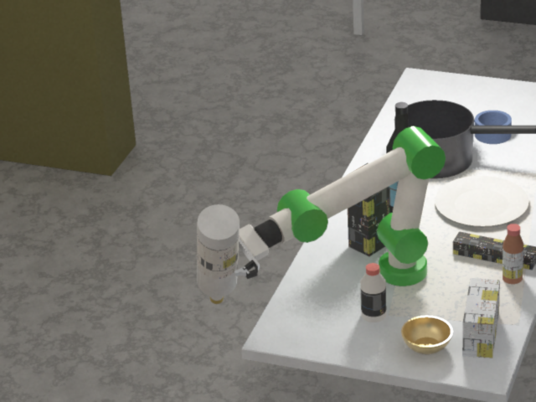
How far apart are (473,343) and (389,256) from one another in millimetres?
348

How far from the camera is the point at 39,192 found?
5.598 m

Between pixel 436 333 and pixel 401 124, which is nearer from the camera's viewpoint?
pixel 436 333

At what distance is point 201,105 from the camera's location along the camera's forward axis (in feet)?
19.811

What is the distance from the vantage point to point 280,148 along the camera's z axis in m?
5.751

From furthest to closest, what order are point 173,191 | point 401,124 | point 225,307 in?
point 173,191 > point 225,307 > point 401,124

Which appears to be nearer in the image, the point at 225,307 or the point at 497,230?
the point at 497,230

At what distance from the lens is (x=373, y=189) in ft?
12.136

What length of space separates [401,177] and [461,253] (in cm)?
31.4

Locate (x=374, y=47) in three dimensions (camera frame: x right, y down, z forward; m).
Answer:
(0.401, -0.577, 6.342)

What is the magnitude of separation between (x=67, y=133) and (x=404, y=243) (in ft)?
6.939

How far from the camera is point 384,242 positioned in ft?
12.518

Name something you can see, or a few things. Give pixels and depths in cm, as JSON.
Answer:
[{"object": "box", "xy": [481, 318], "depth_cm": 355.9}, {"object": "bowl", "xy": [426, 334], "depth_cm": 366.0}]

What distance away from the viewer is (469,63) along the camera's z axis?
6195 millimetres

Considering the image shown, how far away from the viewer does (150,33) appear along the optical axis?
6.544 metres

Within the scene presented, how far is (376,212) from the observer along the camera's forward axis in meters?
3.893

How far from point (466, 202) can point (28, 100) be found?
1.994 m

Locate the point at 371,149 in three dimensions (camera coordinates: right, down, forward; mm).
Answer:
(266, -132, 4347)
